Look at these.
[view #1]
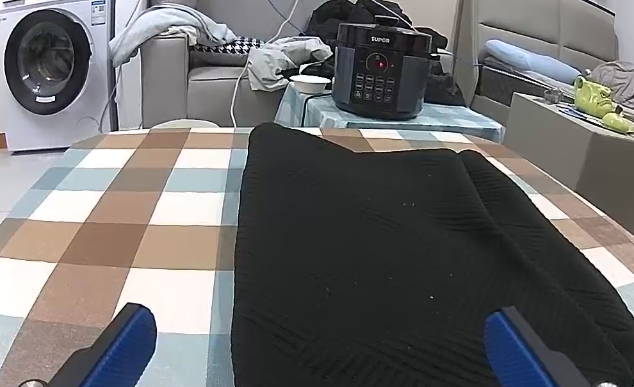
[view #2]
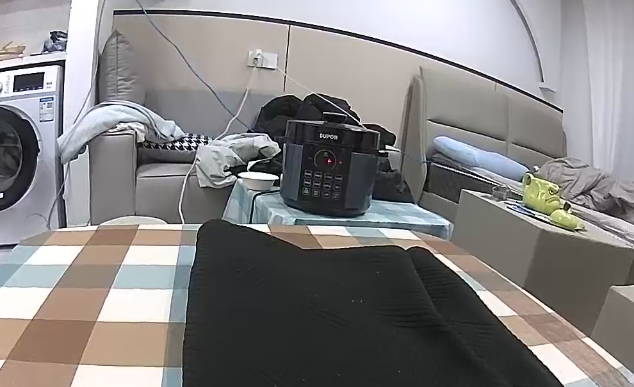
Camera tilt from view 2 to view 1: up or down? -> down
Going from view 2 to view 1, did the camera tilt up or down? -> down
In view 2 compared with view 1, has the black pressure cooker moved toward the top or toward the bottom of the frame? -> toward the bottom
